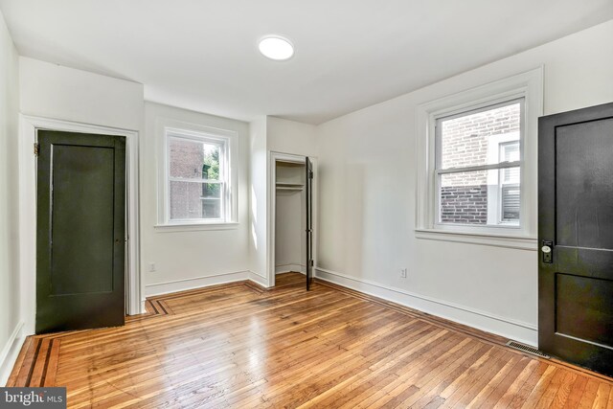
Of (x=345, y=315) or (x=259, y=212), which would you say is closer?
(x=345, y=315)

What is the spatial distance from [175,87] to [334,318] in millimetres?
3262

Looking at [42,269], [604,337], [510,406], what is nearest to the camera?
[510,406]

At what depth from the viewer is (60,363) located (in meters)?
2.35

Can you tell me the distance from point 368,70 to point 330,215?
2.42 m

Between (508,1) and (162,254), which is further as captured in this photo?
(162,254)

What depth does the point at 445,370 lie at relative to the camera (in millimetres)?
2289

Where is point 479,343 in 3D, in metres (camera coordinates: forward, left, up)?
(2.72, -1.59, -1.28)

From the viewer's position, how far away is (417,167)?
3561 mm

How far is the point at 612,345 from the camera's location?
2.19 m

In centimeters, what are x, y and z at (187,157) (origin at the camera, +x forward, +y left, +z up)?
(443, 179, 70)

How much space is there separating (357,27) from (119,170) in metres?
2.71

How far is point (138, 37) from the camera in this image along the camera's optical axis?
2.47 metres

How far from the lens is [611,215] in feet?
7.17

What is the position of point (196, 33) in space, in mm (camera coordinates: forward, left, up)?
(2391, 887, 1386)

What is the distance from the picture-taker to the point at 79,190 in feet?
9.70

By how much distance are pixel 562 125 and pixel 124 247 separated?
4308 millimetres

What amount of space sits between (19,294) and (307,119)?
4.00 metres

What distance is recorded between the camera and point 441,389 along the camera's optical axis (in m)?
2.06

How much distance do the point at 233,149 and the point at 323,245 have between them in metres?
2.17

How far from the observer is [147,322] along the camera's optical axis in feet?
10.5

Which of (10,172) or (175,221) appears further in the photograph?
(175,221)

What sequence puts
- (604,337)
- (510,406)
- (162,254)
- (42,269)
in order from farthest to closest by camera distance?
(162,254), (42,269), (604,337), (510,406)
